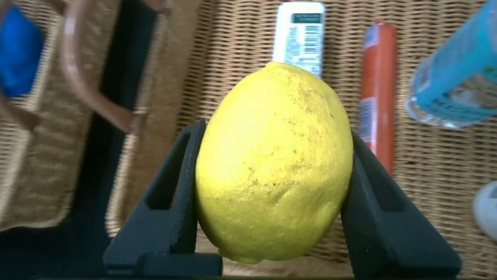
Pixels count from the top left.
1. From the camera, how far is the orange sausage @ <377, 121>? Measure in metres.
0.214m
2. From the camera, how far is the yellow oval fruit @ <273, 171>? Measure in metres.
0.090m
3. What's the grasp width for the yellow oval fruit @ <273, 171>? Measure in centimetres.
6.2cm
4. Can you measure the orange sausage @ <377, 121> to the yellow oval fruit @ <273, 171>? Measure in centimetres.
16.3cm
